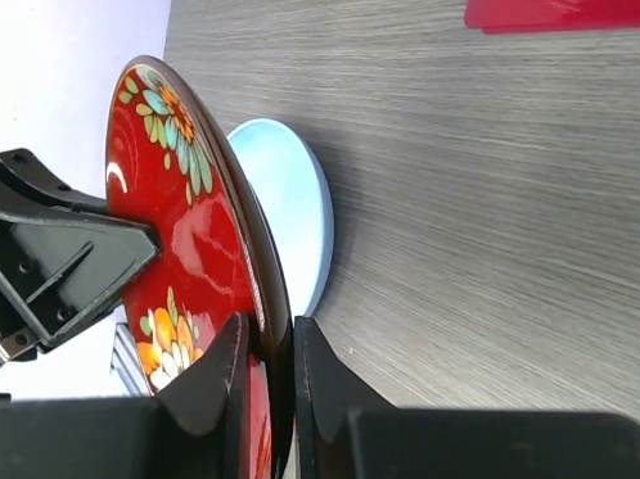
how far apart point 8,373 and point 406,271
a) 65 centimetres b) 30 centimetres c) 141 centimetres
a)
How do point 406,271 and point 4,338 compare, which is closer to the camera?
a) point 4,338 b) point 406,271
a)
Given 4 centimetres, is point 228,442 nearer the camera than that?
a) Yes b) No
b)
Length of the straight line joining point 4,338 and point 373,116?
a) 43 centimetres b) 10 centimetres c) 26 centimetres d) 16 centimetres
c)
How much is the distance from point 231,360 to point 49,162?
a) 65 centimetres b) 119 centimetres
a)
